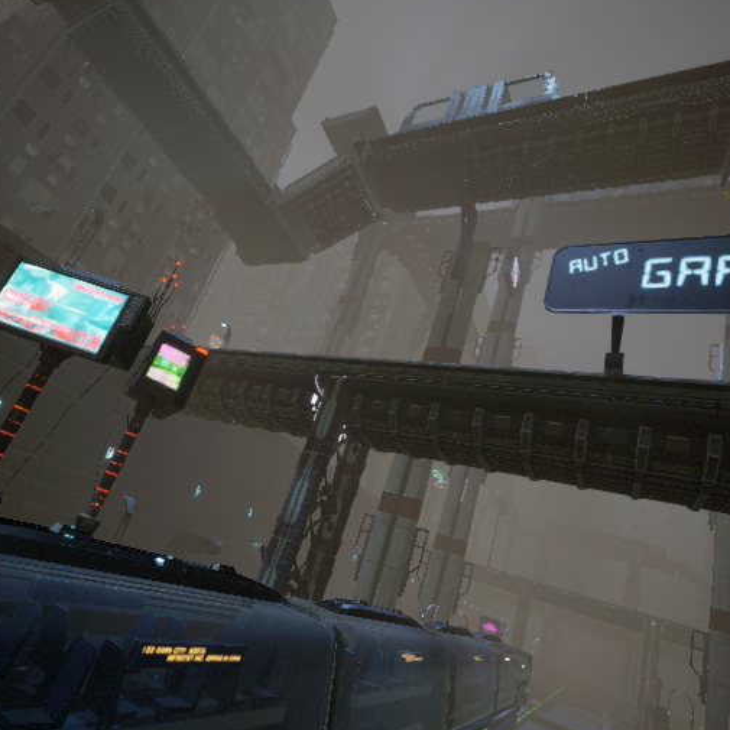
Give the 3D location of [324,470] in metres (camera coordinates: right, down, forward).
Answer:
(-1.39, 3.58, 15.26)

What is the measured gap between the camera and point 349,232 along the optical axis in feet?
108

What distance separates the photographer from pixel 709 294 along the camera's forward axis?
10.4m

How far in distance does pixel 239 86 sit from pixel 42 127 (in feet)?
67.9

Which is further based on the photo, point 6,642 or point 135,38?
point 135,38

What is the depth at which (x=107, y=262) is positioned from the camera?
109 ft

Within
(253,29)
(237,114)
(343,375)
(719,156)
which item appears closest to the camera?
(343,375)

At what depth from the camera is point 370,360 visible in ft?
49.1

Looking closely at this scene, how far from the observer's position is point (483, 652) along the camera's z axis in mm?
21328

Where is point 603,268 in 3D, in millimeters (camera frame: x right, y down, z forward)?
(5684, -2271, 11700)

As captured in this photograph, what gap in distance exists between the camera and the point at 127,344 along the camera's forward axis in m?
9.16

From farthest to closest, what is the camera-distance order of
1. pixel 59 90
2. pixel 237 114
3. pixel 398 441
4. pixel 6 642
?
pixel 237 114
pixel 59 90
pixel 398 441
pixel 6 642

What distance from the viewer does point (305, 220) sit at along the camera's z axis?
33.5 m

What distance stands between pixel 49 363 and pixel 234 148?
24529 millimetres

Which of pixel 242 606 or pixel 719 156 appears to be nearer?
pixel 719 156

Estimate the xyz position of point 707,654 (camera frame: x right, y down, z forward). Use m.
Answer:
(17.89, 15.24, 24.38)

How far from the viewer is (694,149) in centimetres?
2289

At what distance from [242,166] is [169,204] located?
10.9m

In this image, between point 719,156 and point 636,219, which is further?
point 636,219

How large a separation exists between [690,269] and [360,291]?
38.7 meters

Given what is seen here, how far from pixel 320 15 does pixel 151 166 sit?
33.9 meters

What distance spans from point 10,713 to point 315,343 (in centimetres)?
7086

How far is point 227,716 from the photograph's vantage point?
5855 mm
